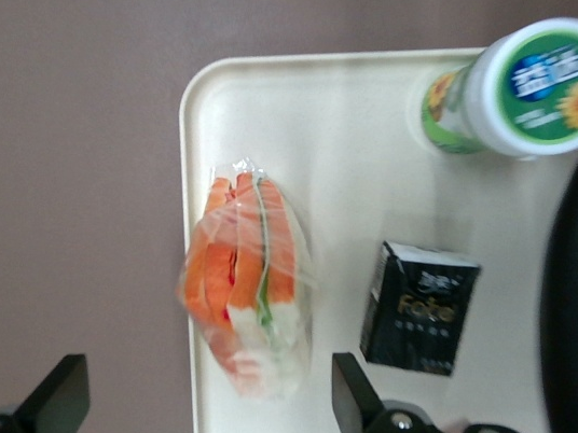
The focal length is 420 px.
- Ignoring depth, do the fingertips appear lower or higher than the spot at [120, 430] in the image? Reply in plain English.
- In the image, the fingertips appear higher than the spot at [120, 430].
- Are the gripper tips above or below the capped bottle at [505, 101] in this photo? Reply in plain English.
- In the photo, the gripper tips are below the capped bottle at [505, 101].
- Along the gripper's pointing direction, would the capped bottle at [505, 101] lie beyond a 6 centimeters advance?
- no
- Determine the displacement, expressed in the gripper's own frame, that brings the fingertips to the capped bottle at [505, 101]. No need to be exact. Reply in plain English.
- Shift 12 centimeters right, 10 centimeters up and 3 centimeters forward.
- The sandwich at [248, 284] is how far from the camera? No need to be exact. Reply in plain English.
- Its depth is about 18 centimeters.
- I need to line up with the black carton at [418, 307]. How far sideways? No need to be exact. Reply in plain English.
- From here, 11 centimeters right.
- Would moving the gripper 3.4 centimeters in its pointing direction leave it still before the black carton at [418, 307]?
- yes
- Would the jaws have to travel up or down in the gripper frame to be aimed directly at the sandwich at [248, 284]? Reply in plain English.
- For pointing at the sandwich at [248, 284], the required vertical shift in the tool frame is up.
